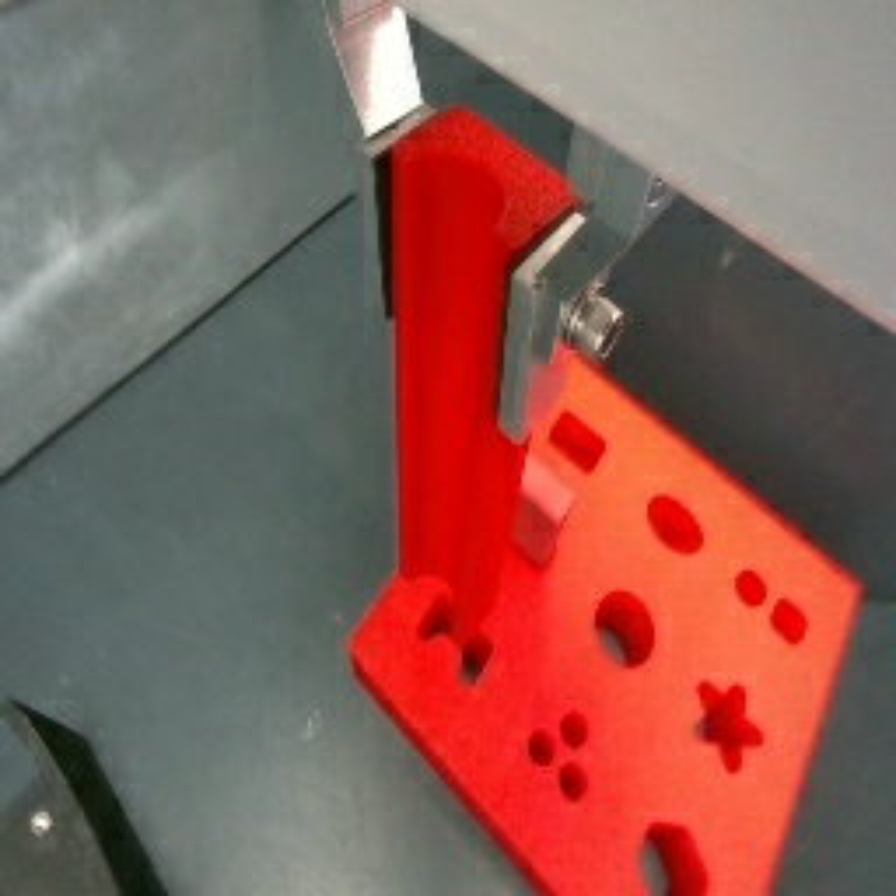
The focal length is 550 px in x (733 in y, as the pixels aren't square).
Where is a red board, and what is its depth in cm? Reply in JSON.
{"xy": [666, 677], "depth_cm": 31.8}
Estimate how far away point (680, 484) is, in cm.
37.1
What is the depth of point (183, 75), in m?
0.458
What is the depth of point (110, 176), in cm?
43.2
